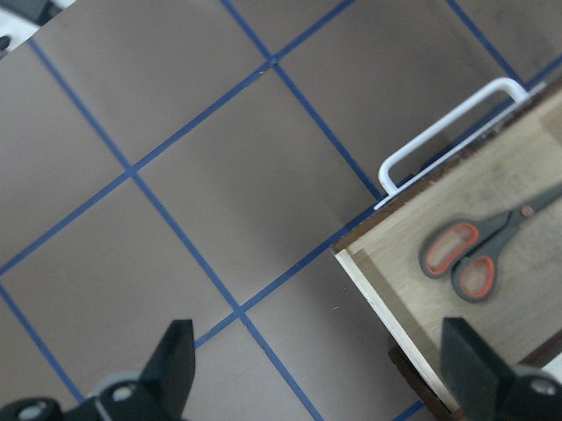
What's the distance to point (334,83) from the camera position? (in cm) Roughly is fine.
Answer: 55 cm
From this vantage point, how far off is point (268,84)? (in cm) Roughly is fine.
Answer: 55 cm
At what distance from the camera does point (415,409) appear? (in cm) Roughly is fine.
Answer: 52 cm
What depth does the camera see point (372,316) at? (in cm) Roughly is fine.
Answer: 53 cm
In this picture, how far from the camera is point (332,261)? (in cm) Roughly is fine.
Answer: 53 cm
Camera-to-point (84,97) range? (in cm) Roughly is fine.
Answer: 55 cm
